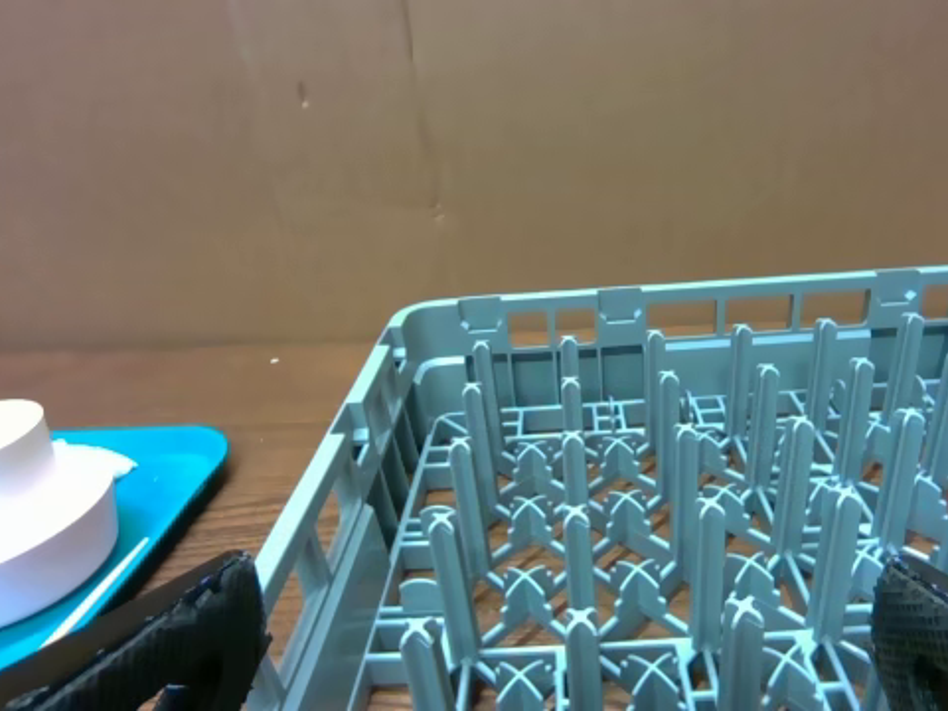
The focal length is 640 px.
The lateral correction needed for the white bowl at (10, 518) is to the left.
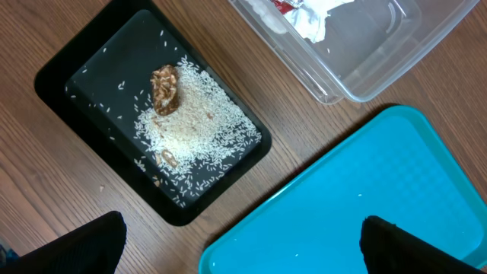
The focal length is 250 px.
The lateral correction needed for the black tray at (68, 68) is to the left.
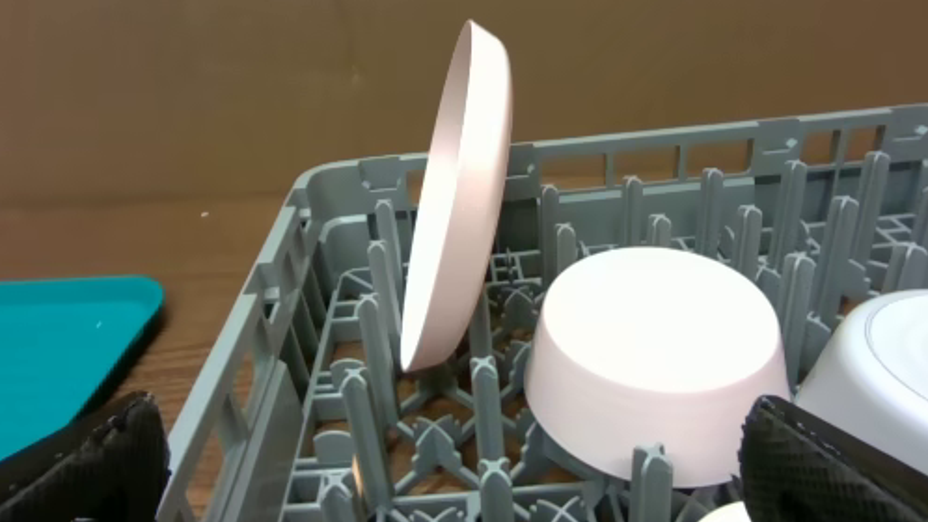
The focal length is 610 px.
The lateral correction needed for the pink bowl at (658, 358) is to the right.
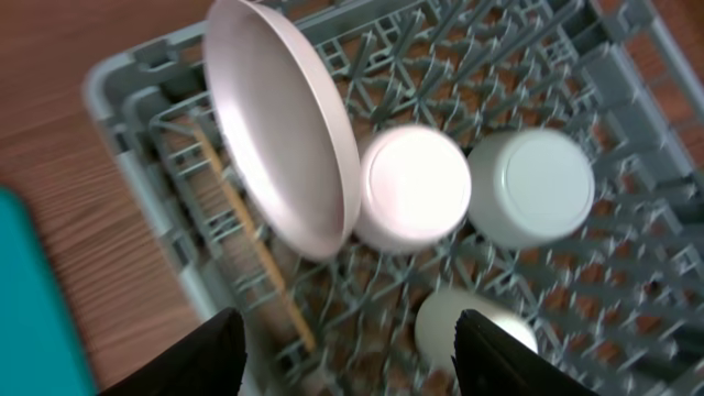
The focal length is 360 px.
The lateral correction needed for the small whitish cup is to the right.
